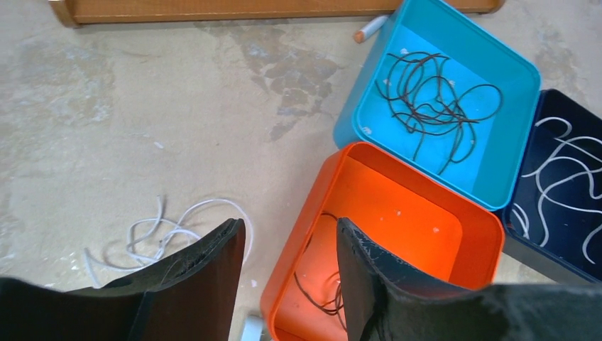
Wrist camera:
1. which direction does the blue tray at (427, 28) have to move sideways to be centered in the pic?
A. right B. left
B.
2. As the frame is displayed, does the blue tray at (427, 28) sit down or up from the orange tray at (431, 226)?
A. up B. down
A.
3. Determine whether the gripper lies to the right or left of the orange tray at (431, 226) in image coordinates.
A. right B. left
B.
